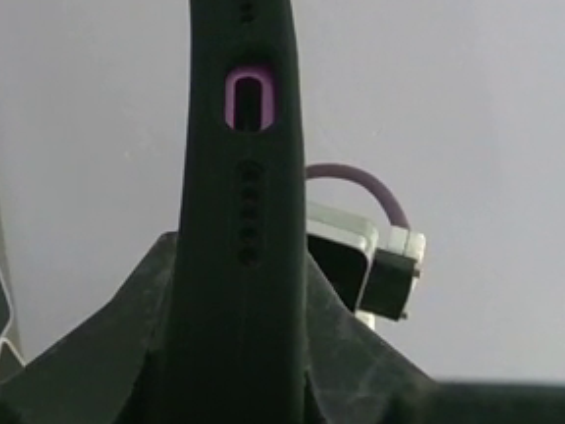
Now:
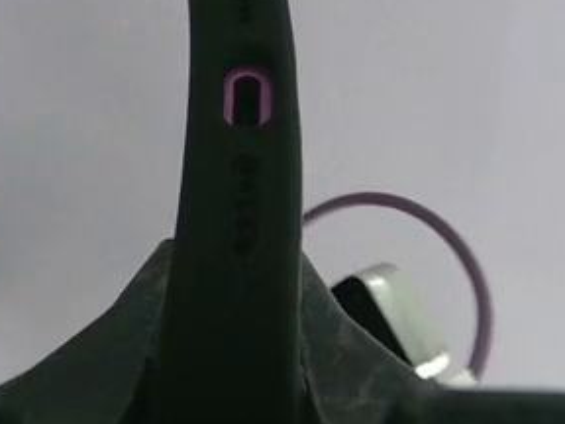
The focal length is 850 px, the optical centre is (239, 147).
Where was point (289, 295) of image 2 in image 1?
on the gripper
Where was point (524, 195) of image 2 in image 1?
[551, 206]
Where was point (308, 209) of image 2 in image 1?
hidden
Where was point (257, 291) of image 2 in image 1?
on the gripper
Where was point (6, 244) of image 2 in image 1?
hidden
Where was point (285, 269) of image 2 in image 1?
on the gripper
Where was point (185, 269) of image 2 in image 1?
on the gripper
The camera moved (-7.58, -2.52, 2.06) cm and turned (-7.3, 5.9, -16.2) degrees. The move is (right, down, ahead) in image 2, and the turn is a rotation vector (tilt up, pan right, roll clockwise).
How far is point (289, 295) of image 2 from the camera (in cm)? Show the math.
Match in image 1: it moves with the camera, so can't triangulate
Depth ≈ 8.6 cm
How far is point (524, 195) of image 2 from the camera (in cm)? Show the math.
Match in image 1: (551, 206)
Lens distortion: small
Without the rotation = (551, 206) rotated by (7.3, -5.9, 16.2) degrees = (442, 168)
Parallax in x = 442 - 524 = -82 px
Pixels from centre = 442 - 239 = 203 px
Depth = (focal length · move right - pixels from centre · move ahead) / parallax = (850 · (-7.58) - 203 · 2.06) / (-82) = (-6443 - 418.18) / (-82) = -6861.18 / (-82) = 83.7 cm
